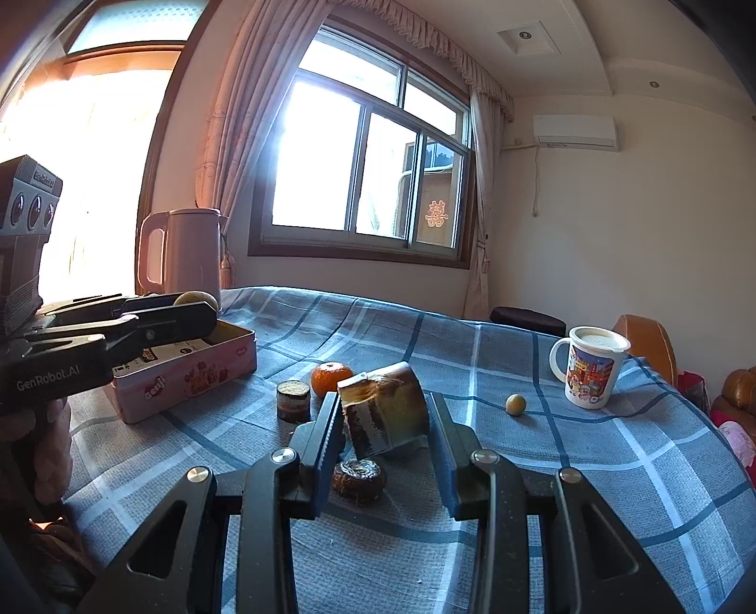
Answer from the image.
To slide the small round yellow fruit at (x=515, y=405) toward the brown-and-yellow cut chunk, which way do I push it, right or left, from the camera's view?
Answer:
Left.
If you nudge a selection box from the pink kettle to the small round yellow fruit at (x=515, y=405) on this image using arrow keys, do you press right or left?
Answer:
Right.
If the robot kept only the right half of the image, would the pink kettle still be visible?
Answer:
No.
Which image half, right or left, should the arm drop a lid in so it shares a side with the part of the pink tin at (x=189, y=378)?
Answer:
Left.
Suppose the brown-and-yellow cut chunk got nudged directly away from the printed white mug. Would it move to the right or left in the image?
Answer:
Left.
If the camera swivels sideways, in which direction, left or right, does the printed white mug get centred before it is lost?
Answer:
Right.
